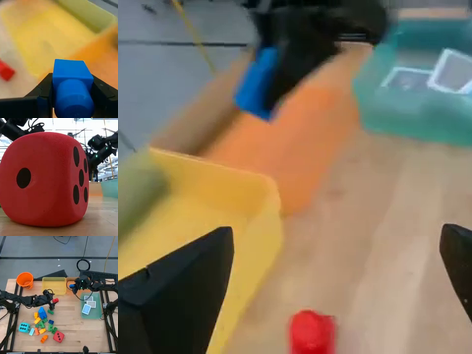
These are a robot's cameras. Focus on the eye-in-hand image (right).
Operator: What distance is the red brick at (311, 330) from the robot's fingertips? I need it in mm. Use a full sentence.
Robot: Right now, the red brick at (311, 330) is 111 mm from the gripper tips.
